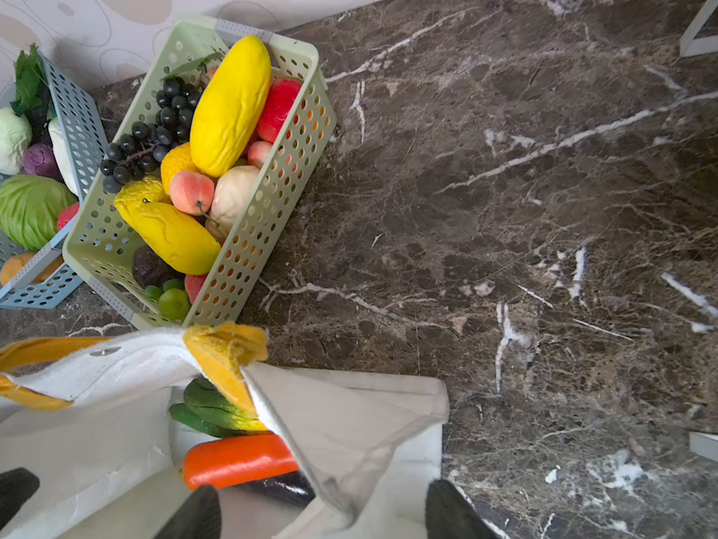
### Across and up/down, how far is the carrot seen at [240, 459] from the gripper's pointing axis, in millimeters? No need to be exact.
69 left / 157 down

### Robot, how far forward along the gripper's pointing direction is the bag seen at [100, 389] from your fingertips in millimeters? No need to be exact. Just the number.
103

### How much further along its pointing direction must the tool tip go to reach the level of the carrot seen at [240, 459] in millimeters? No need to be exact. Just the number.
147

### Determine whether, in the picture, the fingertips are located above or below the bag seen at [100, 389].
below

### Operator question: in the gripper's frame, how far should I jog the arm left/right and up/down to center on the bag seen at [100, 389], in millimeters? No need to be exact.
132 left / 49 down

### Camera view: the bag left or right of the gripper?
left

